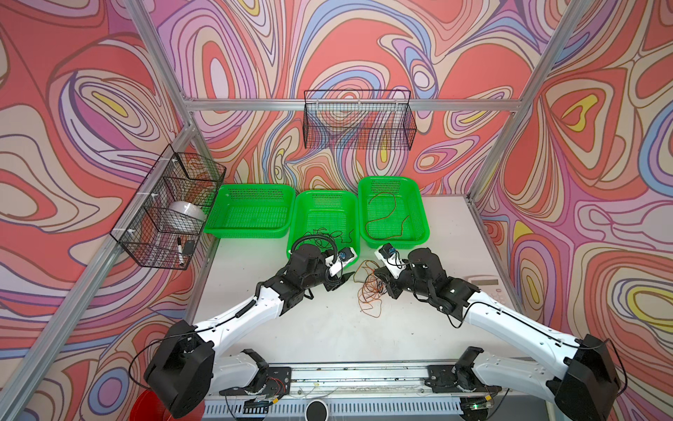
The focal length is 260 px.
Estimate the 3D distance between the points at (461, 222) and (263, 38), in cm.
103.6
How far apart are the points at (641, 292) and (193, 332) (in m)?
0.940
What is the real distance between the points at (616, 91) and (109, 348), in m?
1.382
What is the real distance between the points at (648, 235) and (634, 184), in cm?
11.8
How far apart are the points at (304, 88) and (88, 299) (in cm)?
83.7
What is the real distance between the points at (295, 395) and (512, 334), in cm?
58.4
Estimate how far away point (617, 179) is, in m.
0.621
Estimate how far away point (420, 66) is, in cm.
87.1
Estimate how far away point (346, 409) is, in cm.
70.6
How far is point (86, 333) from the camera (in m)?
0.569
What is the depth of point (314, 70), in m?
0.865
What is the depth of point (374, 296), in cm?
90.0
